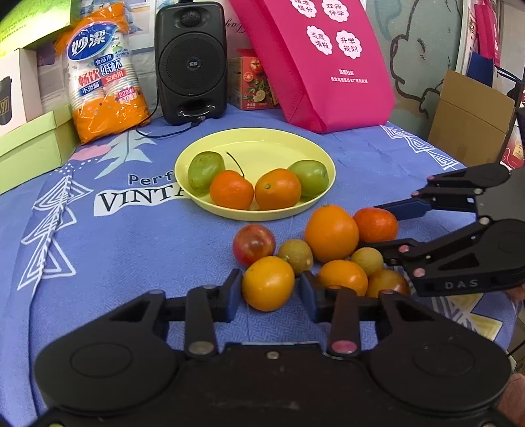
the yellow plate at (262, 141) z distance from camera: 34.1 cm
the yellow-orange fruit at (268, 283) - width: 3.5 cm
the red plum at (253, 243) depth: 16.6 cm
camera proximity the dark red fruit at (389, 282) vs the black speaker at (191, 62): The dark red fruit
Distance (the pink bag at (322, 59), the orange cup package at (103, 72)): 39.8 cm
